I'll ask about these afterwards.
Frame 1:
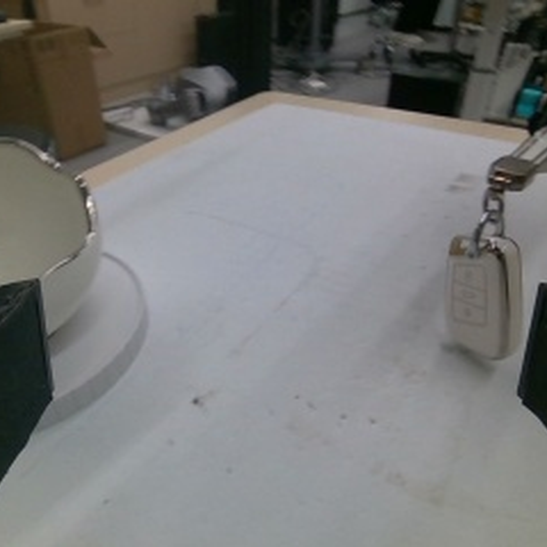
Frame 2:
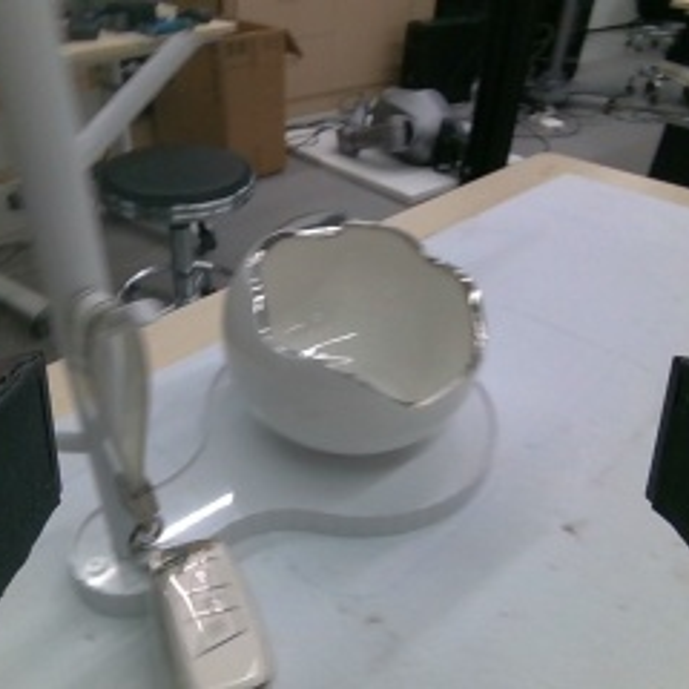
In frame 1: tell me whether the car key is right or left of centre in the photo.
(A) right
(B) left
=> (A) right
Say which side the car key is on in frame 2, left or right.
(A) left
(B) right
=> (A) left
